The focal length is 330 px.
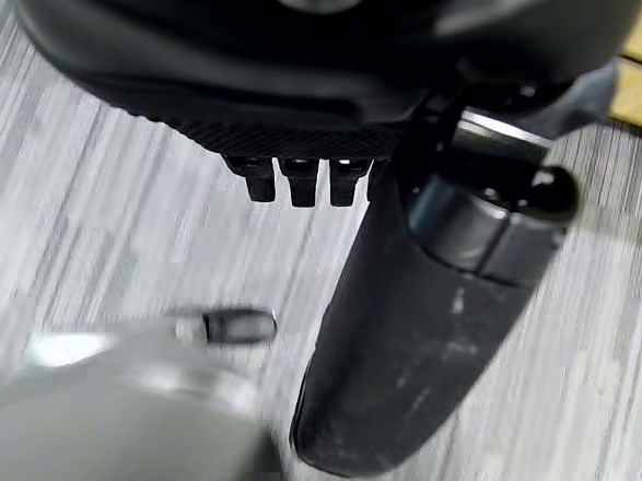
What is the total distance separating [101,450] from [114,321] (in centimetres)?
54.0

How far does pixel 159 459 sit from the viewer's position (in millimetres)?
124

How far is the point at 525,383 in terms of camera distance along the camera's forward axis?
609 mm

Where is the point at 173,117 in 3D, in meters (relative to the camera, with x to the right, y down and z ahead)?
(-0.028, -0.023, 0.065)

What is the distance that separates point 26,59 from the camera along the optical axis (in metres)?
0.65

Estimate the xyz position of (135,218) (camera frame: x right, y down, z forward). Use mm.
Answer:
(-332, -39, 612)

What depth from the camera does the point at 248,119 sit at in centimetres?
6.3

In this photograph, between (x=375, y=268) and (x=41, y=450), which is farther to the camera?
(x=41, y=450)

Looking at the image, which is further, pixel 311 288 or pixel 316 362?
pixel 311 288

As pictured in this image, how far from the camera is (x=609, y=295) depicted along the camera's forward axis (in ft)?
2.12

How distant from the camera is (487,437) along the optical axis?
0.59 meters

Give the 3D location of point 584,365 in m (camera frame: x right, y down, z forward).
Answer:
(0.514, 0.244, 0.621)

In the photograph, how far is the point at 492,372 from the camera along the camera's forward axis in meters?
0.61

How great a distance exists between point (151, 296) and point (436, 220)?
24.87 inches

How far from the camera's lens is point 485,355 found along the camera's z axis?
6.1 cm

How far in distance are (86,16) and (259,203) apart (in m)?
0.59

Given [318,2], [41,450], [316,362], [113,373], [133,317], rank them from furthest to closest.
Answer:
[133,317] > [113,373] > [41,450] > [316,362] > [318,2]

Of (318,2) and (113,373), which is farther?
(113,373)

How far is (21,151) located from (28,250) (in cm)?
18.2

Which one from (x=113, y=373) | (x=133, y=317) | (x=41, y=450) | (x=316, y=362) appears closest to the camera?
(x=316, y=362)

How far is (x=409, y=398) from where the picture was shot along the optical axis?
0.07 metres

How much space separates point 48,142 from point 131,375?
2.152 ft
